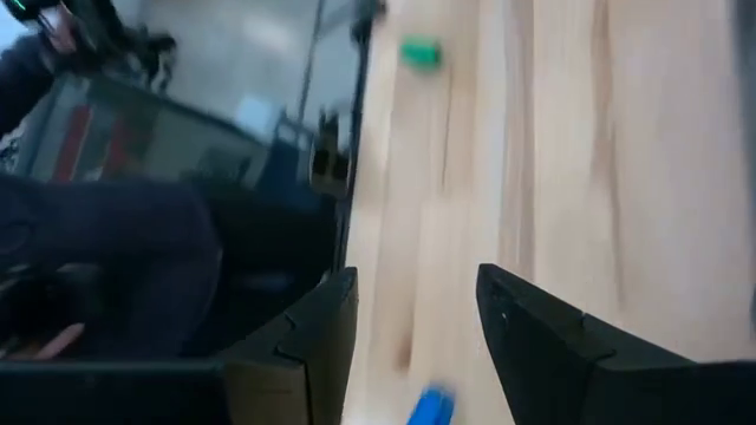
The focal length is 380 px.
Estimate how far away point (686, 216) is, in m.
0.183
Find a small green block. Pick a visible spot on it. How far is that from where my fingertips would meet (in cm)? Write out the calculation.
Where the fingertips would meet: at (416, 280), depth ~ 10.9 cm
Small green block: at (421, 48), depth ~ 32.8 cm
Ahead = object depth - fingertip depth = 32.8 - 10.9 = 21.9 cm
Right of the fingertips ~ 2.5 cm
Down from the fingertips ~ -16.1 cm
Total distance = sqrt(ahead**2 + right**2 + down**2) = sqrt(21.9**2 + 2.5**2 + (-16.1)**2) = 27.3 cm
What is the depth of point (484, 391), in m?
0.236
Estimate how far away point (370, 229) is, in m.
0.351
